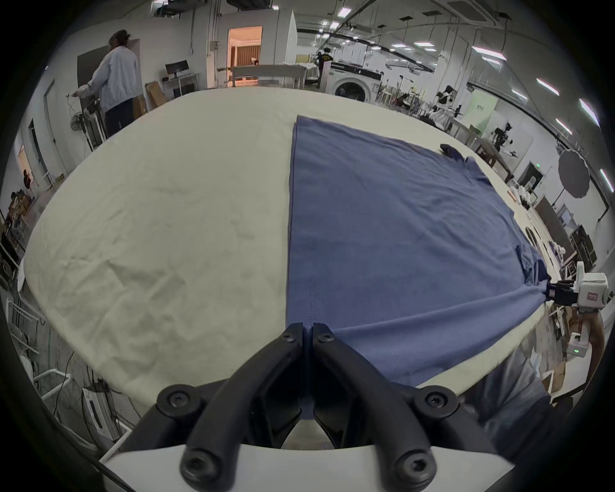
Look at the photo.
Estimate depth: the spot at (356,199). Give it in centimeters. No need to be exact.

roughly 20 cm

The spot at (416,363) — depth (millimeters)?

roughly 117 mm

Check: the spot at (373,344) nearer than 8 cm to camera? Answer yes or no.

no

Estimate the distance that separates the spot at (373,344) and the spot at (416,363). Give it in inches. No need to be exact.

roughly 2 in

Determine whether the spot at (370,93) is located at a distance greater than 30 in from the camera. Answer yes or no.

yes

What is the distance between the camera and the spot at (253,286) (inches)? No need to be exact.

roughly 5 in

